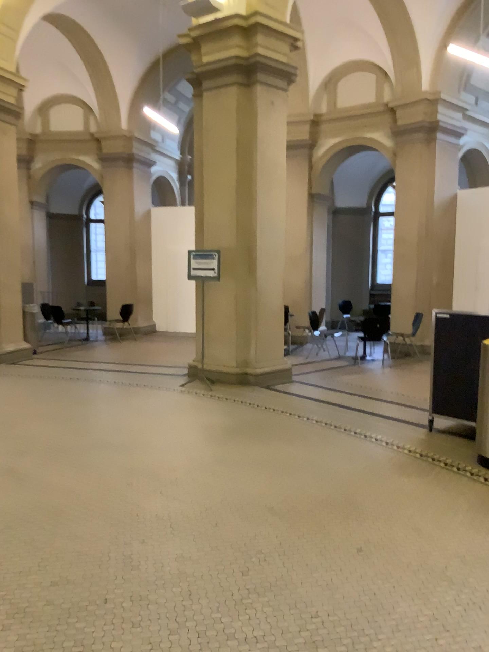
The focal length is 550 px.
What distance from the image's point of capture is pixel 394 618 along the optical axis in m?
2.44

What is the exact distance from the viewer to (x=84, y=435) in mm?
4930

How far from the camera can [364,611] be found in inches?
98.1

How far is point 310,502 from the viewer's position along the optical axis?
3613 millimetres

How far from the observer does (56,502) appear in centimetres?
358

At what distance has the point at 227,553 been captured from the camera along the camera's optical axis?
297 centimetres

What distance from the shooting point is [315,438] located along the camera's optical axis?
4961 mm

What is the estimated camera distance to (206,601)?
255 cm

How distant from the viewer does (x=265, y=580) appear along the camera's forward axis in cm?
271

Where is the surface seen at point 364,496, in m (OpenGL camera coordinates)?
(0.80, -1.17, -3.70)

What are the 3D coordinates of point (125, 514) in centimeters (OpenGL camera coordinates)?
(-75, -119, -341)

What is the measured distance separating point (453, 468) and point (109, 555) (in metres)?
2.67

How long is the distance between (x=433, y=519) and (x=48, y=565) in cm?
224

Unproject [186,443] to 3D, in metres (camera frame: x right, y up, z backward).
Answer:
(-0.52, -1.04, -4.80)
